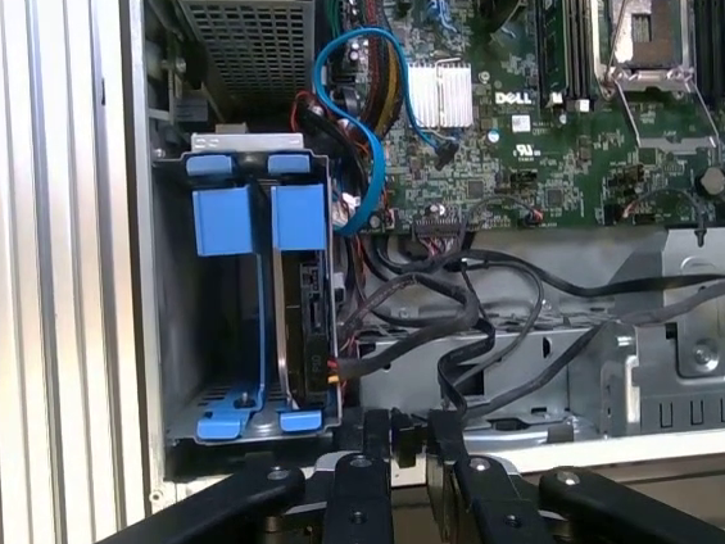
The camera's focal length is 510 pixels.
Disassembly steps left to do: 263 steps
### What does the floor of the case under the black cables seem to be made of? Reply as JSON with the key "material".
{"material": "metal"}

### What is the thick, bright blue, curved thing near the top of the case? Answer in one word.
Cable

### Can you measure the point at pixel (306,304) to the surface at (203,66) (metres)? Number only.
0.123

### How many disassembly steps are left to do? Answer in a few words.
263 steps

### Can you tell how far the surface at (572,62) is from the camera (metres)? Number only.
0.347

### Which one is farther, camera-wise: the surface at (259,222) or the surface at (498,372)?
surface at (498,372)

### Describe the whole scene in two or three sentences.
The photo looks down into an open Dell computer case, with a green circuit board at the upper right and a drive bay with blue plastic parts on the left. Black cables run across the metal floor of the case, and a thick blue cable curves near the top. The black fingers of a gripper reach in from the bottom edge, and a ridged, light-coloured surface runs down the left side.

